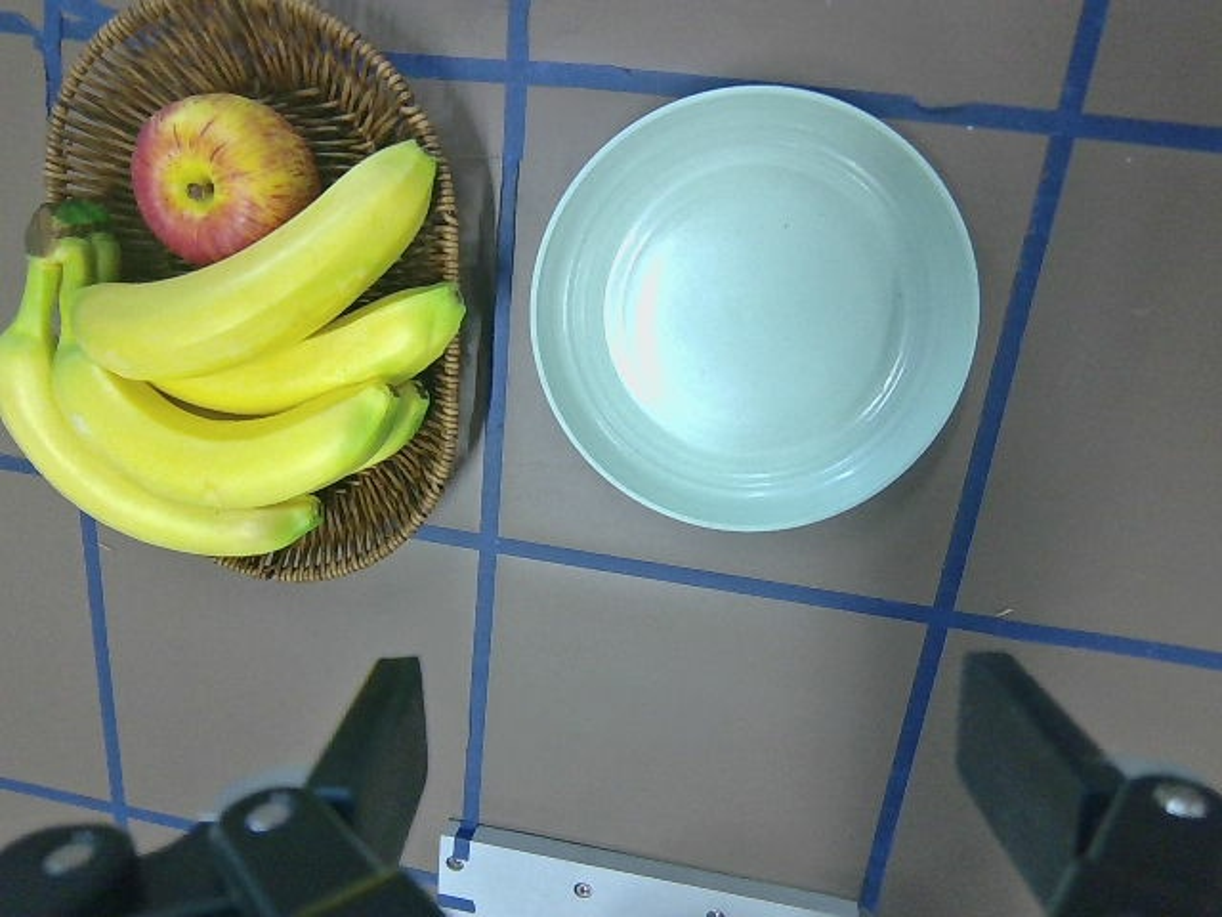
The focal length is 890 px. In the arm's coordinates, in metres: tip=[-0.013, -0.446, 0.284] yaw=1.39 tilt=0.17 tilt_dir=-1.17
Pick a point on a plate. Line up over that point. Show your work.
Plate: at (757, 287)
Where the gripper would land: (745, 365)
Gap right in the picture ≈ 0.005 m
Gap up in the picture ≈ 0.036 m
Picture right, in the arm's axes = (cos(yaw), sin(yaw)) = (cos(1.39), sin(1.39)) = (0.180, 0.984)
Picture up, in the arm's axes = (-sin(yaw), cos(yaw)) = (-0.984, 0.180)
Move = gap right × picture right + gap up × picture up = 0.005 × (0.180, 0.984) + 0.036 × (-0.984, 0.180) = (-0.035, 0.011) m
New position = tip + move = (-0.013, -0.446) + (-0.035, 0.011) = (-0.048, -0.435) m
Distance to move = √((-0.035)² + 0.011²) = 0.037 m
Lined up before the move (within 0.02 m)? 0.037 ≥ 0.02, so no
